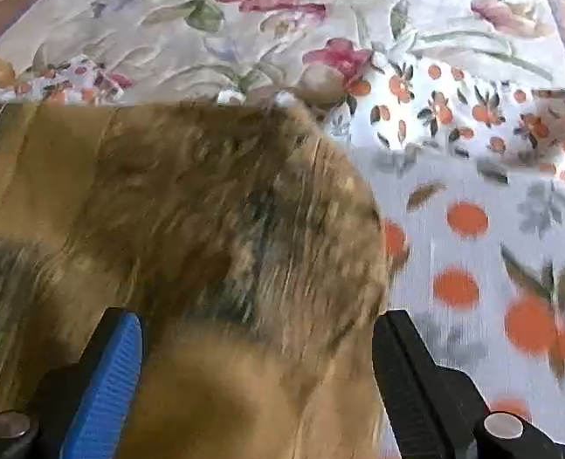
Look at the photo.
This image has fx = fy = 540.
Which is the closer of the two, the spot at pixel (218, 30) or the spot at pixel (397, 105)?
spot at pixel (397, 105)
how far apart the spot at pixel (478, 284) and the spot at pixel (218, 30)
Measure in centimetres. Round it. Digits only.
80
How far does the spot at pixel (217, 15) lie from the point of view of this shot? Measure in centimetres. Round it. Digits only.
97
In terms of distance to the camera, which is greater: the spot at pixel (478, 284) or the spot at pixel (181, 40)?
spot at pixel (181, 40)
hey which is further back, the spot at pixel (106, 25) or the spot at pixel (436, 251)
spot at pixel (106, 25)
